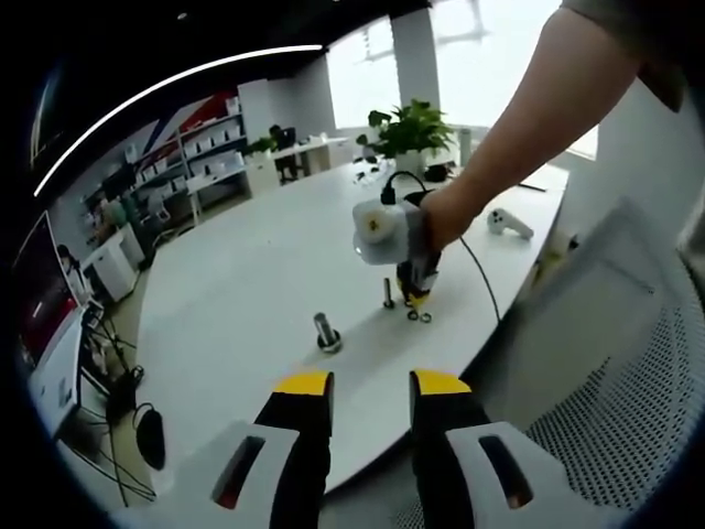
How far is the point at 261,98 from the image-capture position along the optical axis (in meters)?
3.925

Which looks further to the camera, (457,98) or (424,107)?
(457,98)

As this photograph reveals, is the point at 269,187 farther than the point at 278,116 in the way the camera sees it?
No

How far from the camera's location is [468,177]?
0.761 feet

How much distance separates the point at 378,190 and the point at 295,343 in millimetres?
699

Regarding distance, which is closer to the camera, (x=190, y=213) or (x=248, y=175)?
(x=248, y=175)

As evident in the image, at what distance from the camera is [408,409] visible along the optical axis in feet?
0.820

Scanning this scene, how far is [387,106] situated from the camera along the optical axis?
2.901m

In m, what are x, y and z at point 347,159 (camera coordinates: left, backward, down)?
(0.307, -3.352, -1.700)

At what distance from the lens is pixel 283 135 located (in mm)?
3263

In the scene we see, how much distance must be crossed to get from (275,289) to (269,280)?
4.4cm

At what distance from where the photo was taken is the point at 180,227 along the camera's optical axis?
3424 millimetres

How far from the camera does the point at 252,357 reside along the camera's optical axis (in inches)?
13.13

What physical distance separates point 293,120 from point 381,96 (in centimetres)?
274.0

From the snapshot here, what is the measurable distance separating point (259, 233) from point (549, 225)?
93.8 cm

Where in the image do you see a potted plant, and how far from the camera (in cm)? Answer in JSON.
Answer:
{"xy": [410, 128], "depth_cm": 84.4}

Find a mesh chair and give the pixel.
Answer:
(617, 419)

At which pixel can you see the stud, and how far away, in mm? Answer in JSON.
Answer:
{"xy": [325, 332], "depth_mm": 313}

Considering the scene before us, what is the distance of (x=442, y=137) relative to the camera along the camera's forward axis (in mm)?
940

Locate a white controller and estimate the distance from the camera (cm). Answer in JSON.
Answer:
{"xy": [509, 223], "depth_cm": 51.7}

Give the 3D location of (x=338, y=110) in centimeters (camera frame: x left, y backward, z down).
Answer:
(53.4, -363.0, -294.9)
